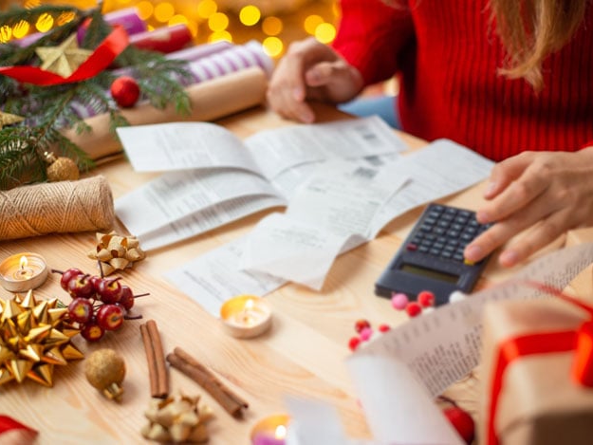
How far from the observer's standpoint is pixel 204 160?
1.03 meters

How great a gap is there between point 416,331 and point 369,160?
554 mm

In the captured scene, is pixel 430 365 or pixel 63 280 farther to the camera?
pixel 63 280

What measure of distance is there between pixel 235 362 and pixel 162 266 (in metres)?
0.21

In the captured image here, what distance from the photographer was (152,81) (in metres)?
1.18

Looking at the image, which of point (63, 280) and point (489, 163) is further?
point (489, 163)

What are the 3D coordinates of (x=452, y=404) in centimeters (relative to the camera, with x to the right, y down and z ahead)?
(14, 17, 64)

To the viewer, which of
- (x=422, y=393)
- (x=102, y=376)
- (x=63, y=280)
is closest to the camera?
(x=422, y=393)

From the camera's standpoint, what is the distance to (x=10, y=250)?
90 centimetres

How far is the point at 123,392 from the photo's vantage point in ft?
2.21

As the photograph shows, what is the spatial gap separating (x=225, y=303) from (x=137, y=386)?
0.44ft

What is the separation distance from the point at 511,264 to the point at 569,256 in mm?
179

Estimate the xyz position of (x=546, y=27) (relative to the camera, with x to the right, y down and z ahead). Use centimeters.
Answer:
(35, -28, 100)

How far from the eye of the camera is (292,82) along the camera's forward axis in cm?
120

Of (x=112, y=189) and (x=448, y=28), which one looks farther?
(x=448, y=28)

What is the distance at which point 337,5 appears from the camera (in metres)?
2.68

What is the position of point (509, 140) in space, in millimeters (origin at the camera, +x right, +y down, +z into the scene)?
(369, -142, 1228)

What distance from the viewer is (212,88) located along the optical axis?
3.91 ft

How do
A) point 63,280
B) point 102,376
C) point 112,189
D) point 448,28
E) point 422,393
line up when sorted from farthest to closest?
1. point 448,28
2. point 112,189
3. point 63,280
4. point 102,376
5. point 422,393

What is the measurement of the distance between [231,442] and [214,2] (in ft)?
7.25

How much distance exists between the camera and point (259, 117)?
48.9 inches

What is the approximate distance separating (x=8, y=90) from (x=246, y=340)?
652 millimetres

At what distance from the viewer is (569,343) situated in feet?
1.47
